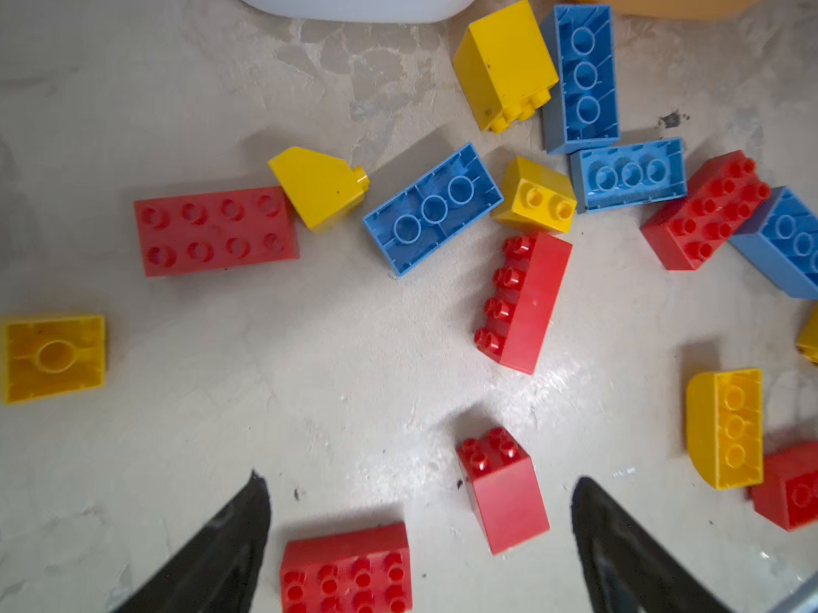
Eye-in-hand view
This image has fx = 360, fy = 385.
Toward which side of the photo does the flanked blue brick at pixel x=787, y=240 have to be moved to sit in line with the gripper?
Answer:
left
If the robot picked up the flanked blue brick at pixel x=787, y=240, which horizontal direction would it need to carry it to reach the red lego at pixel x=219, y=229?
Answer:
left
